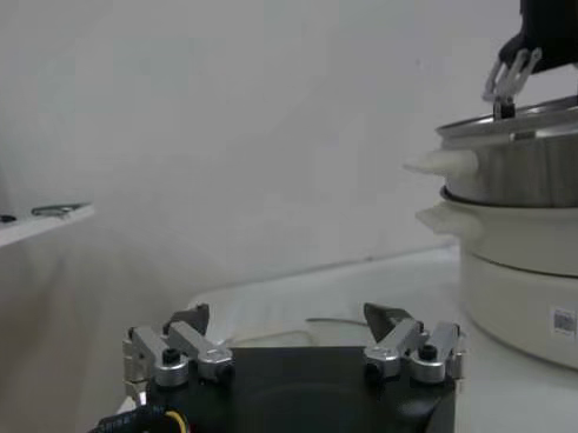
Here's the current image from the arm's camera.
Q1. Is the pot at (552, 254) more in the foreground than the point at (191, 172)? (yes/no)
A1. Yes

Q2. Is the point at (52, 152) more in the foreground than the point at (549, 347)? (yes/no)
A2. No

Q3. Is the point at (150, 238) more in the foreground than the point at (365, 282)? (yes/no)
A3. No

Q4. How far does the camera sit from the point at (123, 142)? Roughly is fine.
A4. 28 inches

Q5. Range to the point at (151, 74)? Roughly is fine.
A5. 27 inches

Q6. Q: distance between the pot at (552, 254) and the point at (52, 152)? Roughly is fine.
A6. 31 inches

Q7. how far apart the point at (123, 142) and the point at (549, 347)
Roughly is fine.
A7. 27 inches

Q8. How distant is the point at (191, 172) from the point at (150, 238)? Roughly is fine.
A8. 6 inches

